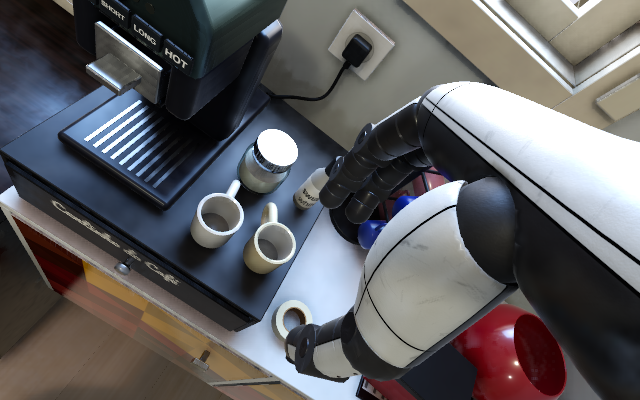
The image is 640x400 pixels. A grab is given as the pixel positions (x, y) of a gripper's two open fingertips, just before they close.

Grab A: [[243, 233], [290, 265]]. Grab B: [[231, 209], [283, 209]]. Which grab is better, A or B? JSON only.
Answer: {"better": "A", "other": "off_balance"}

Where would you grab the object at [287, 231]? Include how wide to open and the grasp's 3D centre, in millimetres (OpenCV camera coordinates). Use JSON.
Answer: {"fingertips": [[245, 227], [293, 264]], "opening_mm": 76, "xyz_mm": [-63, 58, 432]}

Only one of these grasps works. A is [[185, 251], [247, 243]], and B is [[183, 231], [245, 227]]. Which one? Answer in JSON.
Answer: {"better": "B", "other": "slips"}

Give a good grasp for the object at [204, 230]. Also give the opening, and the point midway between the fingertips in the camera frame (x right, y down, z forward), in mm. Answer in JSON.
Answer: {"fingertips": [[176, 223], [247, 215]], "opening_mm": 85, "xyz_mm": [-127, 23, 413]}

